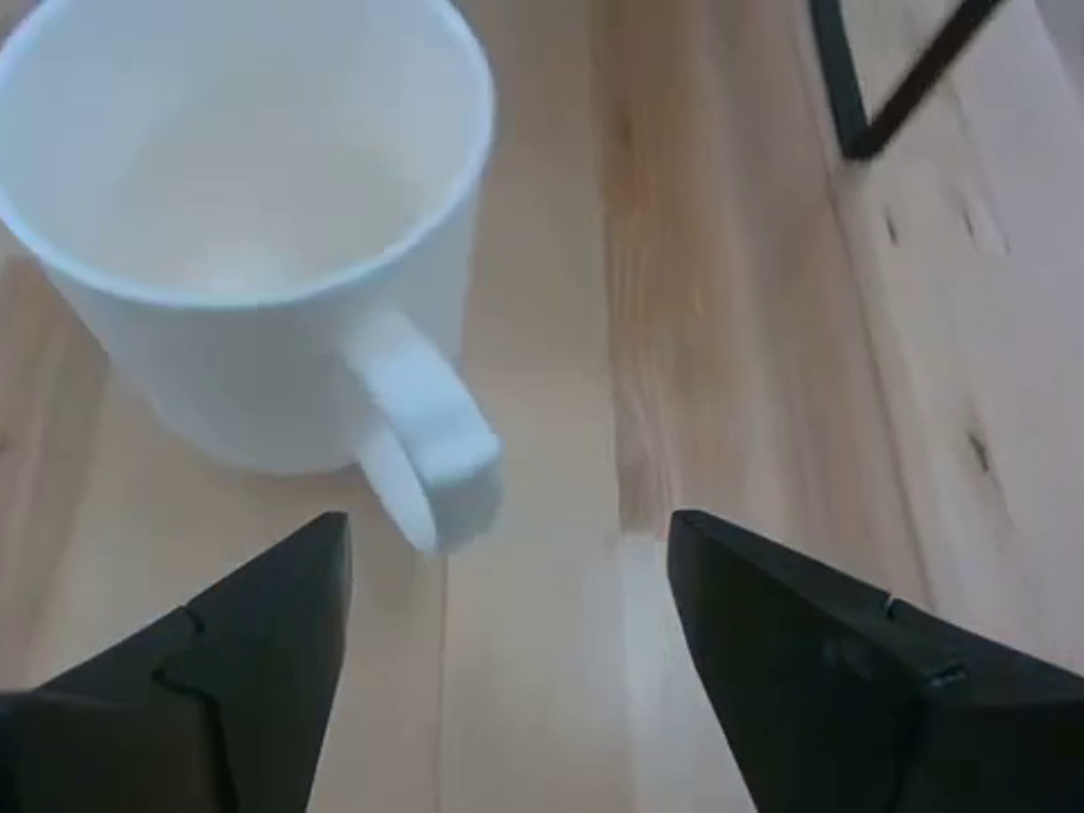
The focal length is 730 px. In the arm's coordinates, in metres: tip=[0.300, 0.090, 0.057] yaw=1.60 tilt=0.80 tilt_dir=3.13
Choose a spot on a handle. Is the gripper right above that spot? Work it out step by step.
Handle: pixel (430, 452)
Where the gripper would land: (474, 611)
Offset right in the picture ≈ -0.012 m
Offset up in the picture ≈ 0.013 m
Picture right, in the arm's axes = (cos(yaw), sin(yaw)) = (cos(1.60), sin(1.60)) = (-0.029, 1.000)
Picture up, in the arm's axes = (-sin(yaw), cos(yaw)) = (-1.000, -0.029)
Move = offset right × picture right + offset up × picture up = -0.012 × (-0.029, 1.000) + 0.013 × (-1.000, -0.029) = (-0.013, -0.012) m
Goal = tip + move = (0.300, 0.090) + (-0.013, -0.012) = (0.287, 0.078) m
Distance to move = √((-0.013)² + (-0.012)²) = 0.018 m
Lined up (within 0.02 m)? 0.018 < 0.02, so yes
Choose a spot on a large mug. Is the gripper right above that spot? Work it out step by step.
Large mug: pixel (229, 145)
Where the gripper would land: (474, 611)
Offset right in the picture ≈ -0.058 m
Offset up in the picture ≈ 0.096 m
Picture right, in the arm's axes = (cos(yaw), sin(yaw)) = (cos(1.60), sin(1.60)) = (-0.029, 1.000)
Picture up, in the arm's axes = (-sin(yaw), cos(yaw)) = (-1.000, -0.029)
Move = offset right × picture right + offset up × picture up = -0.058 × (-0.029, 1.000) + 0.096 × (-1.000, -0.029) = (-0.094, -0.061) m
Goal = tip + move = (0.300, 0.090) + (-0.094, -0.061) = (0.206, 0.029) m
Distance to move = √((-0.094)² + (-0.061)²) = 0.112 m
Lined up (within 0.02 m)? 0.112 ≥ 0.02, so no
